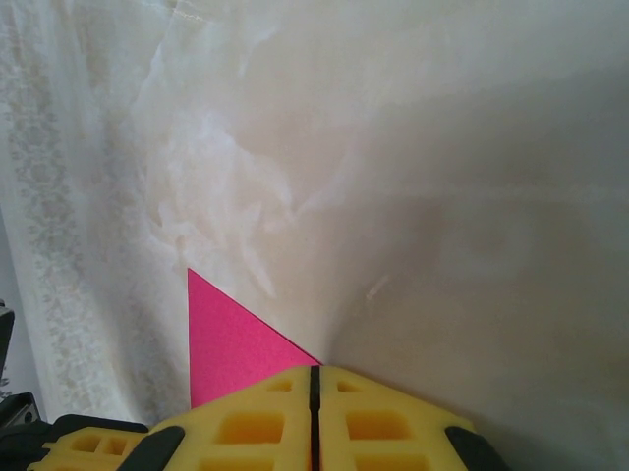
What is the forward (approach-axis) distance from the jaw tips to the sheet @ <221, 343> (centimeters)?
3.5 centimeters.
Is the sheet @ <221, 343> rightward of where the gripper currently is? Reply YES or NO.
NO.
